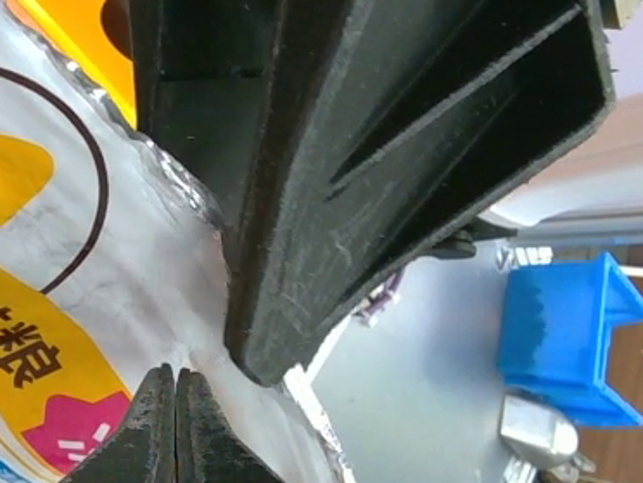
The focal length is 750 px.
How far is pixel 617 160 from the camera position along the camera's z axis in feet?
1.541

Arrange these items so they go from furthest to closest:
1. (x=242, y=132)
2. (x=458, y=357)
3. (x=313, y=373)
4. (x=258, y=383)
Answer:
(x=458, y=357) > (x=313, y=373) > (x=242, y=132) > (x=258, y=383)

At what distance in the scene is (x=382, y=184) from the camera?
12.7cm

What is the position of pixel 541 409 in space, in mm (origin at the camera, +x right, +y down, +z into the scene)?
(262, 205, 957)

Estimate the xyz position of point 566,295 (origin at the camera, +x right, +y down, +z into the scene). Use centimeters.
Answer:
(27.0, 6.3, 90.6)

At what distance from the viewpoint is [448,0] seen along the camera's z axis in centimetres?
12.2

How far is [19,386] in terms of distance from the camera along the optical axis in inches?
5.68

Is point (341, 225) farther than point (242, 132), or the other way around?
point (242, 132)

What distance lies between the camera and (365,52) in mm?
111

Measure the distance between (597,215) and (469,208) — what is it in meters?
0.797

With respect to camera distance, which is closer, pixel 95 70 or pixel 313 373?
pixel 95 70

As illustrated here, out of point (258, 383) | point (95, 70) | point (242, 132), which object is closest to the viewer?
point (258, 383)

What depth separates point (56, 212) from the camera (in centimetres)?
11.6

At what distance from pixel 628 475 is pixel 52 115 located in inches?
144.80

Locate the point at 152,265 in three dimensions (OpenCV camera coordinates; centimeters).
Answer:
(-3.0, 0.4, 12.9)

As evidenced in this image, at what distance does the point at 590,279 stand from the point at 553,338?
7.6cm

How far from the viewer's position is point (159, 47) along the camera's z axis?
0.138m

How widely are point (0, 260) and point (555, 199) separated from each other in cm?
44.3

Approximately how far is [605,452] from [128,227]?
368.1 centimetres

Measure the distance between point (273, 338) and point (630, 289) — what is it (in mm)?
912

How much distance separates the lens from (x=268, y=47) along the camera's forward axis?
0.156 metres

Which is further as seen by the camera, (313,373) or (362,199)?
(313,373)

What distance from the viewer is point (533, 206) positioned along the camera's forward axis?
0.529 metres
